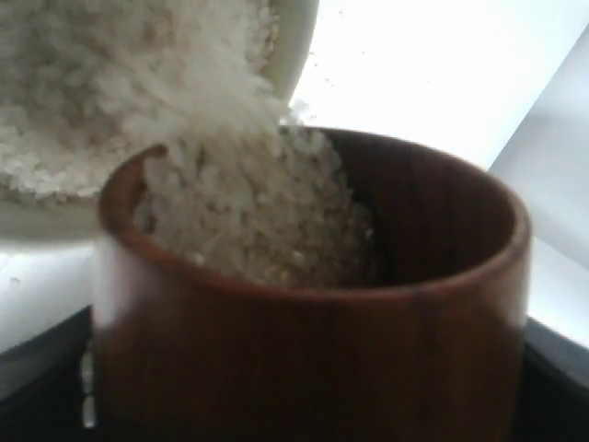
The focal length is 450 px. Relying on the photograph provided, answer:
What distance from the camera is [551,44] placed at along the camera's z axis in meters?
0.452

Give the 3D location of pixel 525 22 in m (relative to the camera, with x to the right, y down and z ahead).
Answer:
(0.194, -0.151, 0.383)

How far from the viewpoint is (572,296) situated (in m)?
0.425

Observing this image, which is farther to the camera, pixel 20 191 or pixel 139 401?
pixel 20 191

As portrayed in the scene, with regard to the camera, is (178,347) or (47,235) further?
(47,235)

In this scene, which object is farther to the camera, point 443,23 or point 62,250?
point 443,23

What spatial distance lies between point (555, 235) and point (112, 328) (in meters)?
0.492

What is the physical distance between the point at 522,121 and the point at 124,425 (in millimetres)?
553

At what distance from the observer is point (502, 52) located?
379 millimetres

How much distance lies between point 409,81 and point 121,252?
27.2 centimetres

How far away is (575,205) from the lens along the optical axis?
0.467 m

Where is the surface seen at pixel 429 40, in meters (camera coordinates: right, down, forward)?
(0.087, -0.104, 0.294)

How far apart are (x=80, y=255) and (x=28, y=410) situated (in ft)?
0.420

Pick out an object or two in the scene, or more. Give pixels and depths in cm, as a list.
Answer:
- white bowl (296, 47): 14.5 cm
- wooden cup (313, 342): 5.6 cm

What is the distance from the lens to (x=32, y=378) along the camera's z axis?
70 mm

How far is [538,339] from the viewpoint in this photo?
0.082m

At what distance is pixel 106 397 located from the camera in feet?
0.244

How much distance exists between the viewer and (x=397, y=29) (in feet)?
0.865
